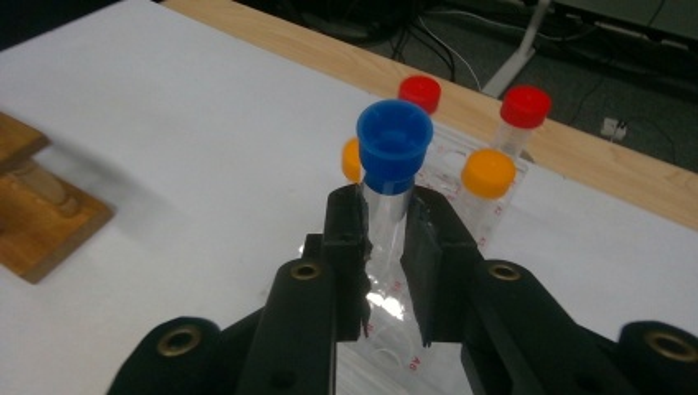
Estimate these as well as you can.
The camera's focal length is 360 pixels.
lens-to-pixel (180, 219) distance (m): 0.278
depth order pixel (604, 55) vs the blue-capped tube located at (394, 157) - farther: pixel (604, 55)
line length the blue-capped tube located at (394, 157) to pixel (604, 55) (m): 1.950
